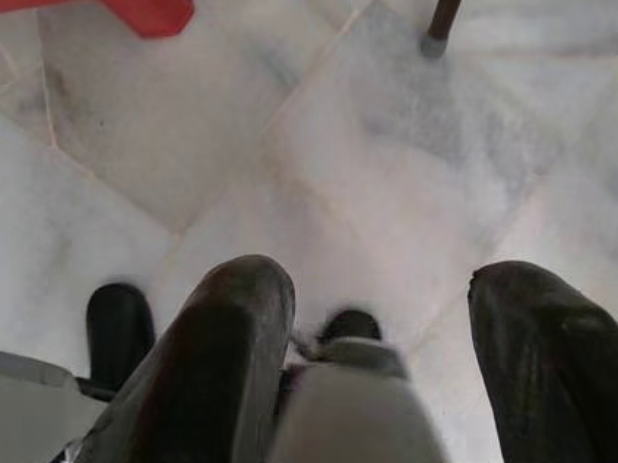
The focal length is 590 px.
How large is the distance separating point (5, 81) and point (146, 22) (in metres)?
0.179

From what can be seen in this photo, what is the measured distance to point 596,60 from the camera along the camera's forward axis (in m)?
0.624

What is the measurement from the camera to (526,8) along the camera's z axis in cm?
62.8

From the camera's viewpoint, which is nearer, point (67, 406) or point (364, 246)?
point (67, 406)

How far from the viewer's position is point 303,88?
642mm

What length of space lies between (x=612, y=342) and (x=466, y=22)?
63.1cm

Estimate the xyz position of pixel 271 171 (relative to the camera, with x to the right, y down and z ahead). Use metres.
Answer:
(-0.041, -0.065, 0.643)

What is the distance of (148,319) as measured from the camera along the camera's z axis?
2.100 ft

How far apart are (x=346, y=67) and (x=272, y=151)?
0.121 metres

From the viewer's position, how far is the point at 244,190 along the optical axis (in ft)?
2.113

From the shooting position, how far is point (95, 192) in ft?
2.144

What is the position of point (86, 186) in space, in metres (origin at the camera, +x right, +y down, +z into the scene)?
(-0.241, -0.049, 0.654)

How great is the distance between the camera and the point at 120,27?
2.147 ft

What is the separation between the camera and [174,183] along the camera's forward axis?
25.53 inches

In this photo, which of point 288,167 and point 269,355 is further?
point 288,167

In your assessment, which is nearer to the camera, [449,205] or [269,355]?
[269,355]

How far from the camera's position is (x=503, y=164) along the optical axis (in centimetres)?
62.7

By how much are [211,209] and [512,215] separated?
1.071ft

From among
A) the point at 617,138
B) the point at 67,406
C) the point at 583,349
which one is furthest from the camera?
the point at 617,138

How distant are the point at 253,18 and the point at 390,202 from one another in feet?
0.818

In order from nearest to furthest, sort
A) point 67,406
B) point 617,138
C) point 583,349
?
1. point 583,349
2. point 67,406
3. point 617,138

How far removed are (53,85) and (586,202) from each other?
59.3 centimetres

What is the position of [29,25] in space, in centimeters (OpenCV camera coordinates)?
(-30.2, -22.3, 66.0)
